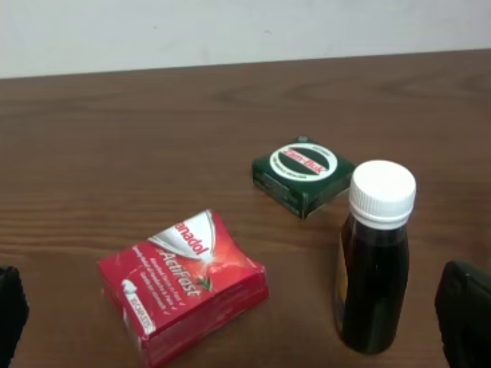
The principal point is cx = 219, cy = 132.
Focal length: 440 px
- Give me the position of the small dark bottle, taking the gripper's closed fingertip point as the reference, in centimeters along the camera axes (x right, y down, z forward).
= [7.7, 3.4, 12.2]
